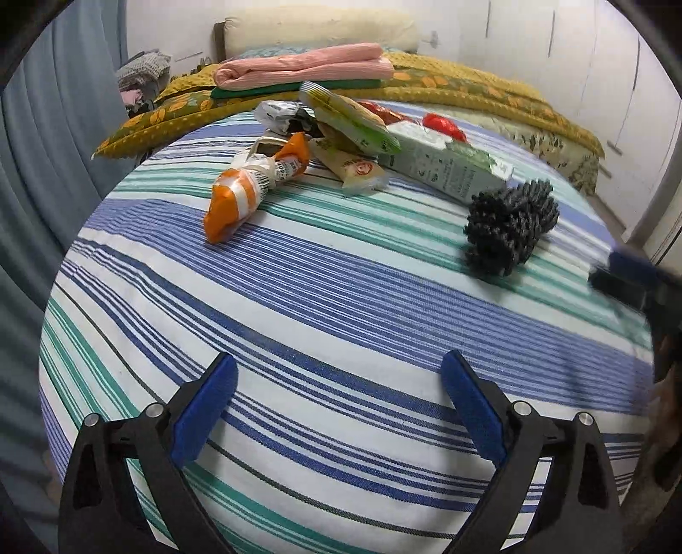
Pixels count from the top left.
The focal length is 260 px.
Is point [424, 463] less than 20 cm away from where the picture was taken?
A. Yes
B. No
A
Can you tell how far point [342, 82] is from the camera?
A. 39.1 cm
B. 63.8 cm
A
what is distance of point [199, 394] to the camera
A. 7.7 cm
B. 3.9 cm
A
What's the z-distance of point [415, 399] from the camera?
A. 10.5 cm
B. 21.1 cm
A
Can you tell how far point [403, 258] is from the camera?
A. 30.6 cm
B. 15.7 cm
B
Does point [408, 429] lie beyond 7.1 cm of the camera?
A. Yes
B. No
A
